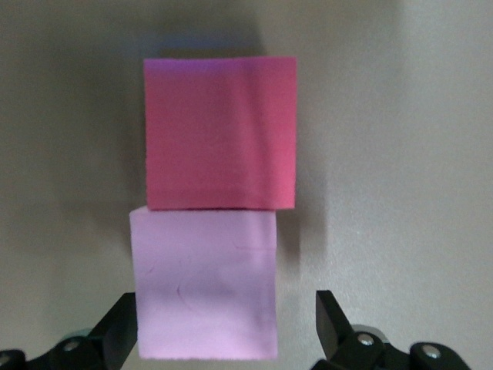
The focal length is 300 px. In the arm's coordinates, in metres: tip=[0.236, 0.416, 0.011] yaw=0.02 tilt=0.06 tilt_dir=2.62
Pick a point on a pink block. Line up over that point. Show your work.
Pink block: at (221, 115)
Spot straight below the gripper: (228, 294)
Gap right in the picture ≈ 0.003 m
Gap up in the picture ≈ 0.091 m
Picture right, in the arm's axes = (cos(yaw), sin(yaw)) = (cos(0.02), sin(0.02)) = (1.000, 0.020)
Picture up, in the arm's axes = (-sin(yaw), cos(yaw)) = (-0.020, 1.000)
Move = gap right × picture right + gap up × picture up = 0.003 × (1.000, 0.020) + 0.091 × (-0.020, 1.000) = (0.001, 0.091) m
Goal = tip + move = (0.236, 0.416) + (0.001, 0.091) = (0.237, 0.507) m
Distance to move = √(0.001² + 0.091²) = 0.091 m
Lined up to begin with (within 0.02 m)? 0.091 ≥ 0.02, so no
